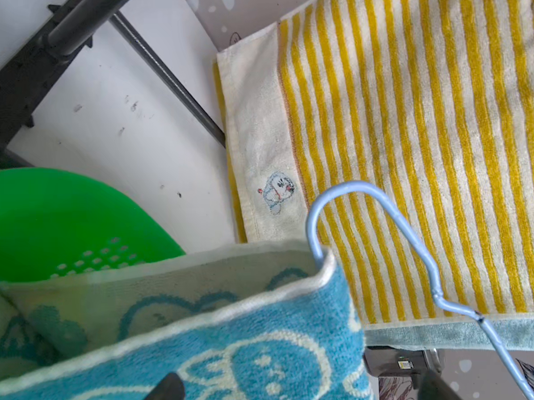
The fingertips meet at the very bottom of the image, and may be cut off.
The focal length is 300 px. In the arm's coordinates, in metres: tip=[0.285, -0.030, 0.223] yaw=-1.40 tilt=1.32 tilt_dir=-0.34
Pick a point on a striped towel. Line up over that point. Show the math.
Striped towel: pixel (412, 86)
Where the gripper would land: (129, 389)
Error right in the picture ≈ 0.111 m
Error up in the picture ≈ 0.225 m
Picture right, in the arm's axes = (cos(yaw), sin(yaw)) = (cos(-1.40), sin(-1.40)) = (0.170, -0.985)
Picture up, in the arm's axes = (-sin(yaw), cos(yaw)) = (0.985, 0.170)
Move = error right × picture right + error up × picture up = 0.111 × (0.170, -0.985) + 0.225 × (0.985, 0.170) = (0.240, -0.071) m
New position = tip + move = (0.285, -0.030) + (0.240, -0.071) = (0.525, -0.101) m
Length of the move = √(0.240² + (-0.071)²) = 0.250 m
Lined up before the move (within 0.02 m)? 0.250 ≥ 0.02, so no
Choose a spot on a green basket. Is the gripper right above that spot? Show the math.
Green basket: pixel (16, 223)
Where the gripper would land: (129, 389)
Error right in the picture ≈ -0.044 m
Error up in the picture ≈ 0.067 m
Picture right, in the arm's axes = (cos(yaw), sin(yaw)) = (cos(-1.40), sin(-1.40)) = (0.170, -0.985)
Picture up, in the arm's axes = (-sin(yaw), cos(yaw)) = (0.985, 0.170)
Move = error right × picture right + error up × picture up = -0.044 × (0.170, -0.985) + 0.067 × (0.985, 0.170) = (0.059, 0.055) m
New position = tip + move = (0.285, -0.030) + (0.059, 0.055) = (0.344, 0.025) m
Length of the move = √(0.059² + 0.055²) = 0.081 m
Lined up (within 0.02 m)? 0.081 ≥ 0.02, so no
